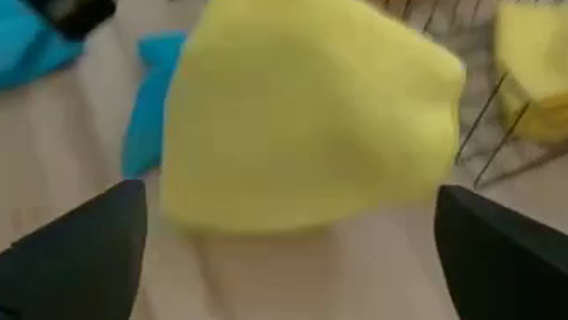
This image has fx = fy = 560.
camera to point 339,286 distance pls About 39.0 centimetres
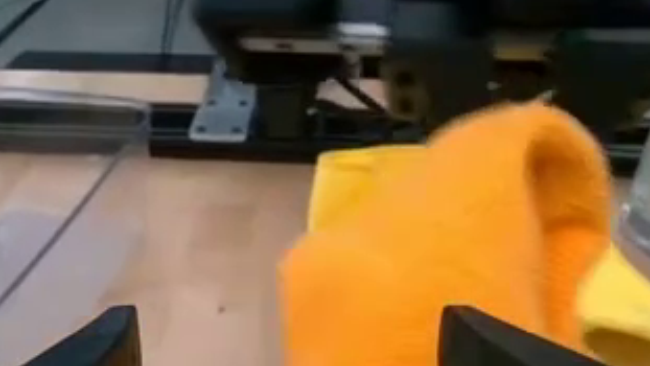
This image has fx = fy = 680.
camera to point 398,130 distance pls About 63.2 centimetres
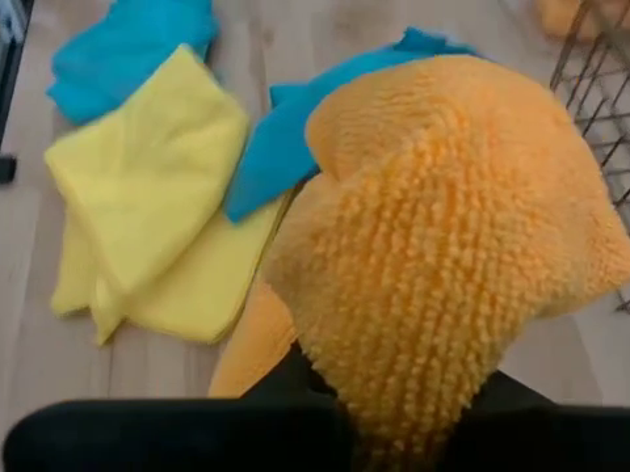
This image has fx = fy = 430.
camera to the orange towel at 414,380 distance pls About 6.2 centimetres
